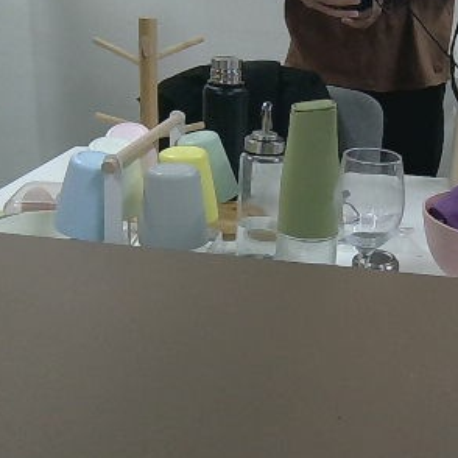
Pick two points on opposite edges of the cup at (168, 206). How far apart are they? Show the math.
Physical size ~ 6.3 cm
Opposite edges: (144, 206), (204, 206)
Size in the image = 204 - 144 = 60 px
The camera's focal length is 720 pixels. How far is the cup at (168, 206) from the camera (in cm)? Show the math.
Depth = focal length * physical size / size in the image = 720 * 6.3 / 60 = 75.6 cm
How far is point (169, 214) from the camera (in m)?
0.76
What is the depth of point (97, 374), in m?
0.50
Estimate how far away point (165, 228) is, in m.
0.76
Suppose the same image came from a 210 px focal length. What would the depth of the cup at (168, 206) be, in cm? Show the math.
Depth = focal length * physical size / size in the image = 210 * 6.3 / 60 = 22.1 cm
